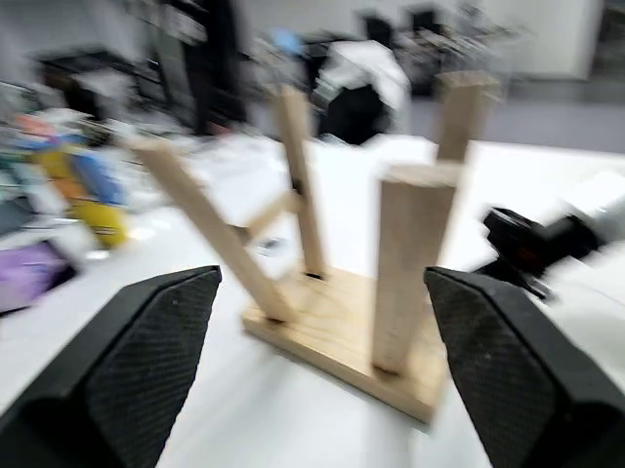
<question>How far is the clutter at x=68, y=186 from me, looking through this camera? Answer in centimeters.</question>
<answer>48.4</answer>
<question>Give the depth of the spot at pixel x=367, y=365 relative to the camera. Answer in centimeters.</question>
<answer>27.7</answer>
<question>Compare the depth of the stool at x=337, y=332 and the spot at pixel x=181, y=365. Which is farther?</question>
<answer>stool at x=337, y=332</answer>
